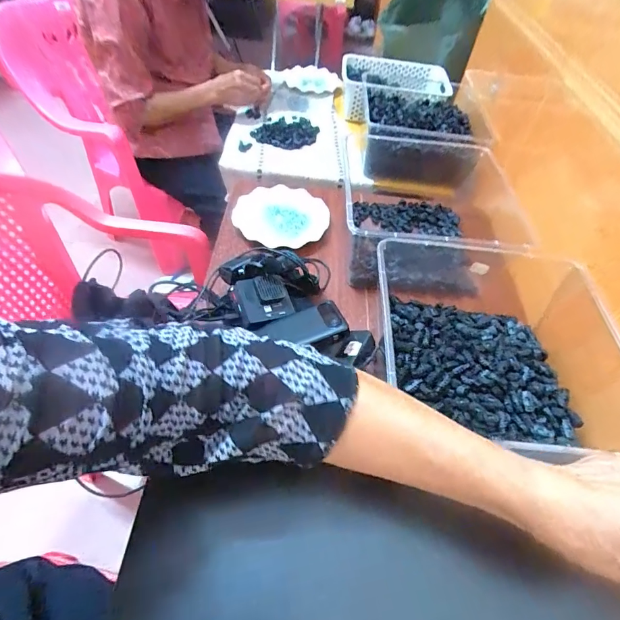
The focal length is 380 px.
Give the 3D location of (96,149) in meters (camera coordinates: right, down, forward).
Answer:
(-0.651, -0.490, 1.168)

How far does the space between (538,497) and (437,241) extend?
42.1cm

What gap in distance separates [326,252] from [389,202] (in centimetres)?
23.8

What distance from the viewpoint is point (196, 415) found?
0.21 metres

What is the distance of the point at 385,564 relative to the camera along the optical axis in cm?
31.5

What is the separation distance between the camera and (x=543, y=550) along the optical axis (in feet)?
0.96

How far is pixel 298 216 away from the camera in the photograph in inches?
30.42

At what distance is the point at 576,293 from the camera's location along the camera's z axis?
0.60 meters

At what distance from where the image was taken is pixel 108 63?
2.963ft

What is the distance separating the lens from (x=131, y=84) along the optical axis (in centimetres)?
95.4

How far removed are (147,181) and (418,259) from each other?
2.995ft

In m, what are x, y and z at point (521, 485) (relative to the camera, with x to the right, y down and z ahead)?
(0.123, 0.102, 0.222)

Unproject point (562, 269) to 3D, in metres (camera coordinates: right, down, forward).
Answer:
(0.402, -0.065, 0.610)

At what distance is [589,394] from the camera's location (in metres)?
0.54

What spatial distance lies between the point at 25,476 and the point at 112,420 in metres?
0.04

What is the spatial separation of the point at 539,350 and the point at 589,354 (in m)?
0.07

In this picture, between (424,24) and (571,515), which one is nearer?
(571,515)

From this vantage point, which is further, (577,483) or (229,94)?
(229,94)

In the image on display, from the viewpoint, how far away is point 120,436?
0.19 meters

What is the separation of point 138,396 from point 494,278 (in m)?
0.65

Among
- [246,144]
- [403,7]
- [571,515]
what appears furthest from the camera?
[403,7]

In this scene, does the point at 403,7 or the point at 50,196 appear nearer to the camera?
the point at 50,196

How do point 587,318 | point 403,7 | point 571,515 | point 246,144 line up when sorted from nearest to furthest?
point 571,515
point 587,318
point 246,144
point 403,7
